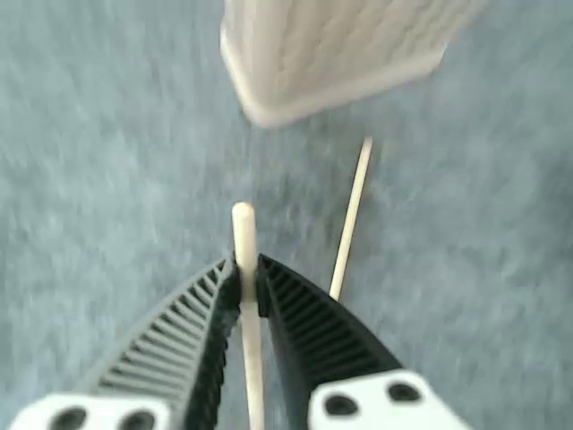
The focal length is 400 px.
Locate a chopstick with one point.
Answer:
(243, 225)

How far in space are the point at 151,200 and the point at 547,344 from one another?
0.840ft

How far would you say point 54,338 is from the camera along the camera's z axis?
222 millimetres

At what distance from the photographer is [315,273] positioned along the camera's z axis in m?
0.244

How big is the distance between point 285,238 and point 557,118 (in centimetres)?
20.1

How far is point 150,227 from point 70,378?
91 mm

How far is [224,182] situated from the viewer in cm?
24.8

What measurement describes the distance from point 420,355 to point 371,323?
3.4 centimetres

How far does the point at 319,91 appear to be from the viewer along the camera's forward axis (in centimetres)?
24.6

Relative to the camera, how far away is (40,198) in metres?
0.236

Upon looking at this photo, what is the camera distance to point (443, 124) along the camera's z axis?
26.5cm

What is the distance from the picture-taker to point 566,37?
0.282m

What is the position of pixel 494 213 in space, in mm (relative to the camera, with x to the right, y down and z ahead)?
(134, -2, 259)

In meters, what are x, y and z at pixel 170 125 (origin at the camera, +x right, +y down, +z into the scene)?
(-0.071, -0.056, 0.251)

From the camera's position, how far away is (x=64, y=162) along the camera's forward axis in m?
0.242
